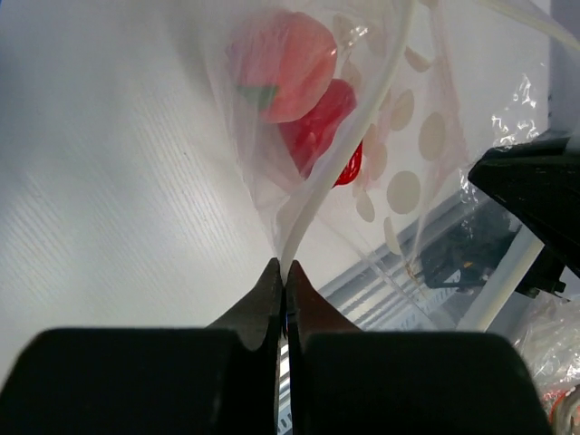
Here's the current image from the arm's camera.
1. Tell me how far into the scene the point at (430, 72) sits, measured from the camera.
Around 42.6 centimetres.
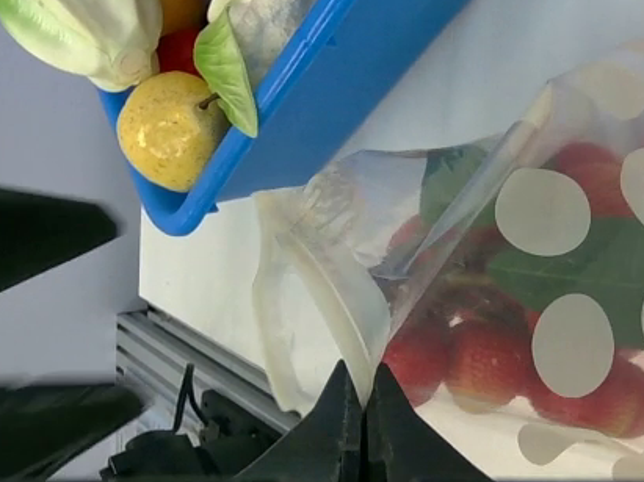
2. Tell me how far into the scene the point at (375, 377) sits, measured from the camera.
Around 12.5 centimetres.
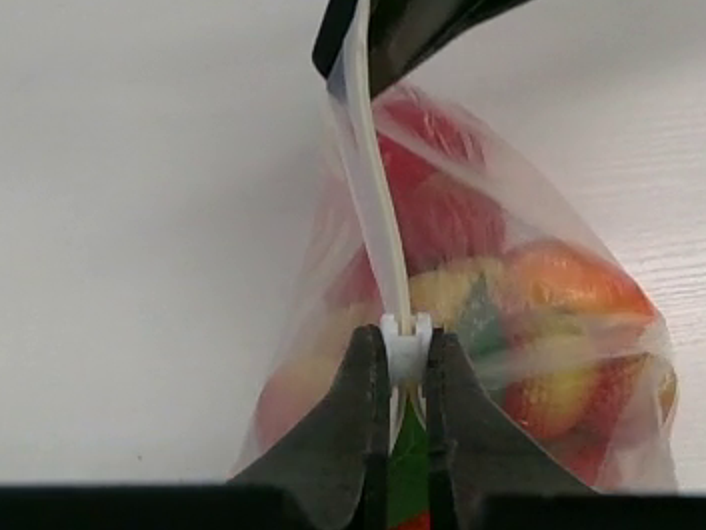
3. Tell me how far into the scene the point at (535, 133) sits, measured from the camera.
Around 38.8 centimetres.
